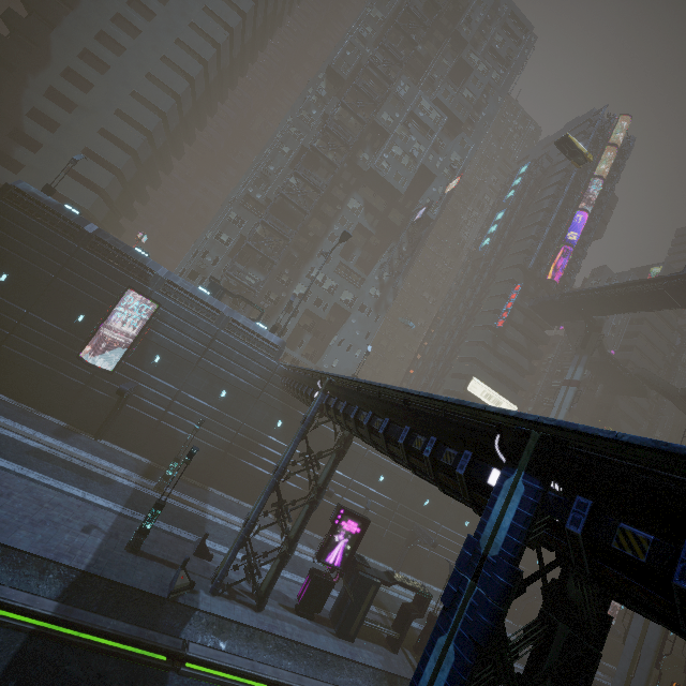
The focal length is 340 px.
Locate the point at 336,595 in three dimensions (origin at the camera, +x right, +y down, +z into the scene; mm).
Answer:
(-474, 17191, 23359)

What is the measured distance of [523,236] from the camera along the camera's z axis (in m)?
59.9

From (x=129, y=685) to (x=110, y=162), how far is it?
4689 centimetres

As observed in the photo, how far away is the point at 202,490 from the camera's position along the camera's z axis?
1094 inches

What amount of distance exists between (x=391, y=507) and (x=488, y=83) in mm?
68335

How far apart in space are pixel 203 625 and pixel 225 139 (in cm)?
8355

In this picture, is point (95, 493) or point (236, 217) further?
point (236, 217)

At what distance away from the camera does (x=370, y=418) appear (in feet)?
41.4

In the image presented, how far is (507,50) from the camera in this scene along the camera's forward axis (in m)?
60.2

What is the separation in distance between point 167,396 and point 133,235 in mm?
52241

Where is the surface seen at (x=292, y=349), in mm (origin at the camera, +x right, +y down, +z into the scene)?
(-7083, 969, 47719)

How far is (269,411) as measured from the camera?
31.2m

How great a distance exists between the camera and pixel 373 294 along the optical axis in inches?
1988

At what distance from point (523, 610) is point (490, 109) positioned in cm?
7317

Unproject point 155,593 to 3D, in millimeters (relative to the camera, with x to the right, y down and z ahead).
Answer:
(-8163, 10923, 14969)

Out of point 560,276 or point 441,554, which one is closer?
point 441,554

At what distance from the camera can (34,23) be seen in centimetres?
3769

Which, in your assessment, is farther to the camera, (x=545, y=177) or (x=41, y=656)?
(x=545, y=177)

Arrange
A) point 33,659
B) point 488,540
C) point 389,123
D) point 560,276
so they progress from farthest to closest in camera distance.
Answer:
point 560,276
point 389,123
point 33,659
point 488,540

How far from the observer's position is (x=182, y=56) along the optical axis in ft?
139

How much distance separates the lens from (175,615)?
14953 mm

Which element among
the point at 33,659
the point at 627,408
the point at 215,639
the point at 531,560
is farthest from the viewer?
the point at 627,408

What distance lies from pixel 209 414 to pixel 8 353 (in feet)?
48.0
